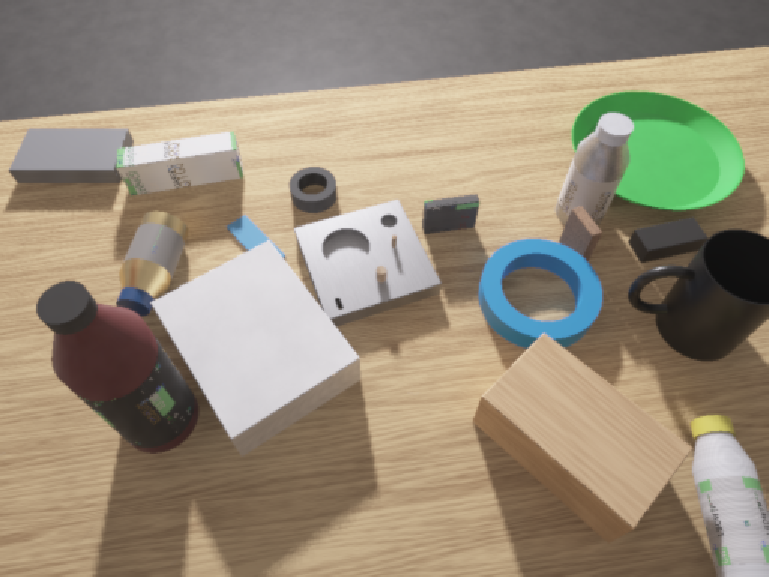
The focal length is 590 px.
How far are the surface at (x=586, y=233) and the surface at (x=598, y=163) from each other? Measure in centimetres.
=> 6.6 cm
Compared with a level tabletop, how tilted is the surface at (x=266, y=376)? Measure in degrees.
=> 0 degrees
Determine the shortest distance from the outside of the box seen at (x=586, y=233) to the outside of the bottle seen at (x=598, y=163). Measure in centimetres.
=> 1.4 cm
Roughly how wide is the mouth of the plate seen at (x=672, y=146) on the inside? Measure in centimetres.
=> 18.4 cm
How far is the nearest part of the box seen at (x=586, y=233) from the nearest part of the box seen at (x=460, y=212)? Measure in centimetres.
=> 8.7 cm
